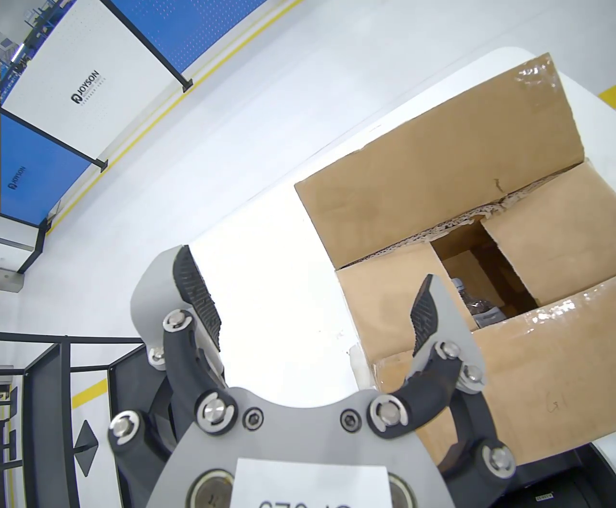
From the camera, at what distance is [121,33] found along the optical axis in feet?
5.760

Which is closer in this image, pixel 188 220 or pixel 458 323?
pixel 458 323

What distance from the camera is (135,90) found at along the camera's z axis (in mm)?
2138

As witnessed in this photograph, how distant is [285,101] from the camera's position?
5.372 feet

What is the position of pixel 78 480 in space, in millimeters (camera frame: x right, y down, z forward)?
(-1630, 1637, 1454)

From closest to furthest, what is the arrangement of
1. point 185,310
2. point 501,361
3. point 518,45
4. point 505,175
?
point 185,310 < point 501,361 < point 505,175 < point 518,45

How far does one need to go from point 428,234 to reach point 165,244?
1.860 meters

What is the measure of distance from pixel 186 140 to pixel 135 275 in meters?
1.255

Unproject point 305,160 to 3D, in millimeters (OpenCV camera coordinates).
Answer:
(40, -607, 1422)

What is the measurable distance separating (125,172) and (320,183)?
291.2 cm

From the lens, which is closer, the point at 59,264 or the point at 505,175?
the point at 505,175

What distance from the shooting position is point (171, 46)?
1.968 m

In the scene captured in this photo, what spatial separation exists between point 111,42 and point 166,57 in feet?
1.471

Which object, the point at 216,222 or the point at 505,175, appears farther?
the point at 216,222

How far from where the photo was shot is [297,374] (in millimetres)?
439

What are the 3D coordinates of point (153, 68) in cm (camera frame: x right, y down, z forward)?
(-138.1, -181.2, 205.6)

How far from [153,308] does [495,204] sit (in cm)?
34.2

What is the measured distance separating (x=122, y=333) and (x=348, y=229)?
78.64 inches

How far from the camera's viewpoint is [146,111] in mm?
2341

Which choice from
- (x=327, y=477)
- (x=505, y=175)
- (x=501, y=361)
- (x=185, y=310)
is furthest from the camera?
(x=505, y=175)

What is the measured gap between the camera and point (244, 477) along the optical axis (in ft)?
0.158

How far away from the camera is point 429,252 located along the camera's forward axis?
0.270 metres

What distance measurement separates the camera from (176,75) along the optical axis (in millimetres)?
2156
